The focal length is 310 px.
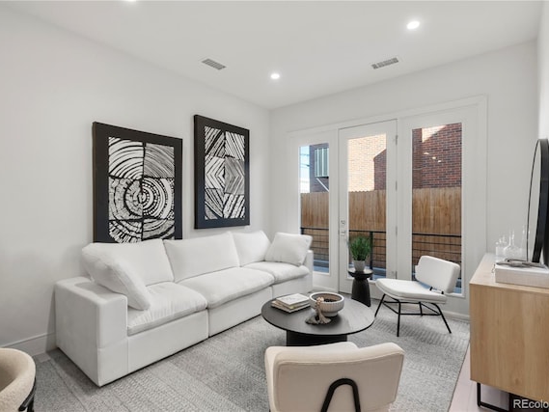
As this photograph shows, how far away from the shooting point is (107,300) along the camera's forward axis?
7.05 feet

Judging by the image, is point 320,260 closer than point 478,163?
No

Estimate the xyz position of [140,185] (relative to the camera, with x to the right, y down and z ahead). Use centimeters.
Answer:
(-145, -22, 330)

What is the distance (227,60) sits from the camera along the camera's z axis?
3.43 metres

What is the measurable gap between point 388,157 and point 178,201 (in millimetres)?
2697

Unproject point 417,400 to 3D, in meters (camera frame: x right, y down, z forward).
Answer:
(0.93, 1.27, 2.04)

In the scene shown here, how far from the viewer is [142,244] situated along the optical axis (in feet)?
10.2

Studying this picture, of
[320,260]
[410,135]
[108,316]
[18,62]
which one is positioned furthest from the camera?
[320,260]

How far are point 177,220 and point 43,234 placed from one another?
1.34 m

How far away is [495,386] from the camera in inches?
74.5

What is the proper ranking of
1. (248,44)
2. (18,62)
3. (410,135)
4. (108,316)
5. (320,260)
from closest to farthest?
(108,316) → (18,62) → (248,44) → (410,135) → (320,260)

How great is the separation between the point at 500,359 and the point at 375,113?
3074 millimetres

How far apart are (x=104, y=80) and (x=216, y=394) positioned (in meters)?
3.01

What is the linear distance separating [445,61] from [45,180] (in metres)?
4.25

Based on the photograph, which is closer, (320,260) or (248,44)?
(248,44)

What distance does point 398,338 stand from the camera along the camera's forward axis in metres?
2.95

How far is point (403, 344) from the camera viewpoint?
2.82 meters

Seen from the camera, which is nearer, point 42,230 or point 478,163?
point 42,230

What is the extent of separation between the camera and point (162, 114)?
3.59 meters

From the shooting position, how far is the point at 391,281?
3.41 meters

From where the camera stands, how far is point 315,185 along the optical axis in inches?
186

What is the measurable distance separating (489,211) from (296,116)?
289 centimetres

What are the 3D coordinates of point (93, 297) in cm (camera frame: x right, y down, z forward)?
(-132, 66, 220)
